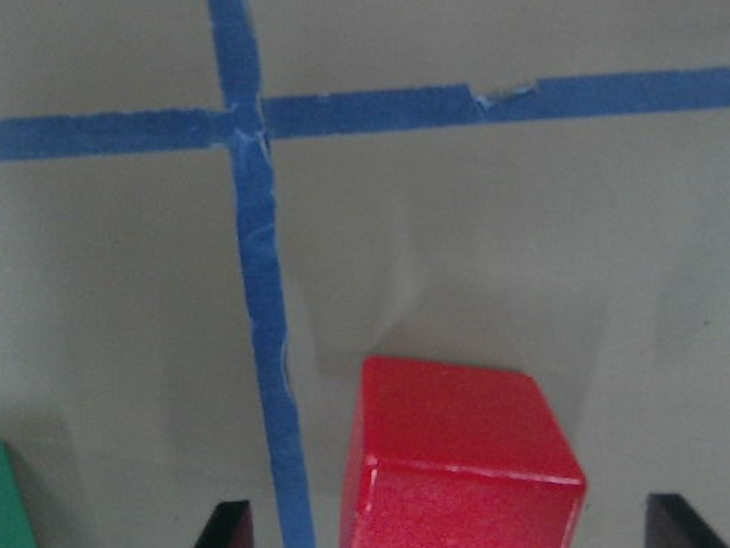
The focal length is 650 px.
What's the camera's distance to pixel (x=231, y=272) (meters)?

0.171 metres

How far off is pixel (x=236, y=272) from whoever took this picture (meters)?

0.171 metres

What is the distance between the camera and pixel (x=468, y=3) (meters)?

0.149 metres

Find the distance between pixel (x=402, y=53) and the camera. Measure in meters.

0.153 metres

Based on this photo, what's the distance between pixel (x=468, y=3) and pixel (x=471, y=222) (meters)?

0.052 metres

please estimate depth for pixel (x=471, y=222)
Measure in meters.

0.167 metres

